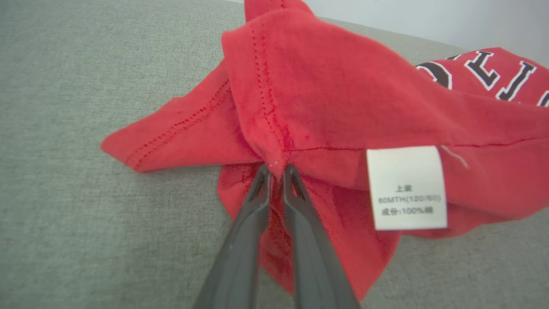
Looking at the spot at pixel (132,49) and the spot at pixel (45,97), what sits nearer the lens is the spot at pixel (45,97).
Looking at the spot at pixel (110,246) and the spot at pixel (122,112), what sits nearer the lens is the spot at pixel (110,246).
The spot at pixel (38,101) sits 11 centimetres from the camera.
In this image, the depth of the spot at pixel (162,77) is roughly 14 centimetres.
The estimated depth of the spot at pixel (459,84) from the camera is 13 centimetres.
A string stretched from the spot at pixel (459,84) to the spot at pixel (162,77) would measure 19 centimetres.
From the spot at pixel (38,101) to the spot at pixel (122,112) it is 5 centimetres.
